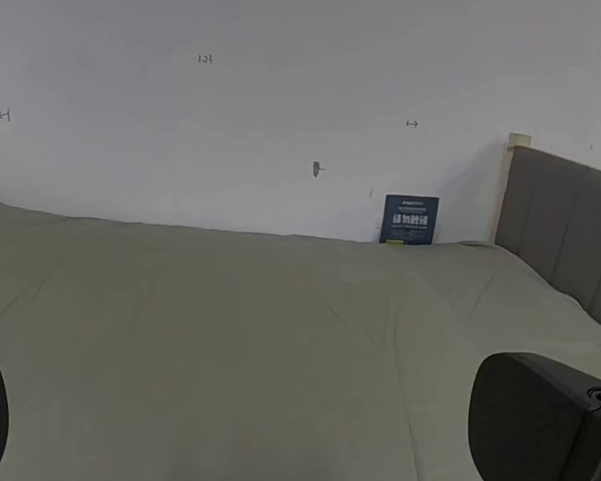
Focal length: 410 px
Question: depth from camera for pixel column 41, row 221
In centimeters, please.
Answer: Pixel column 41, row 221 sits about 96.0 cm away.

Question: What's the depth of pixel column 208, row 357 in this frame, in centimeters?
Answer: Pixel column 208, row 357 sits about 61.7 cm away.

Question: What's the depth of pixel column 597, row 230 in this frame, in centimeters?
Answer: Close to 77.4 cm.

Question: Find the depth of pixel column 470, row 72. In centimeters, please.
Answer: Looks like 113.1 cm.

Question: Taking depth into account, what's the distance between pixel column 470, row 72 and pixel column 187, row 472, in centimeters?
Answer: Around 122.3 cm, point to point.

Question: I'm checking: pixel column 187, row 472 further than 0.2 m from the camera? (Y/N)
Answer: Y

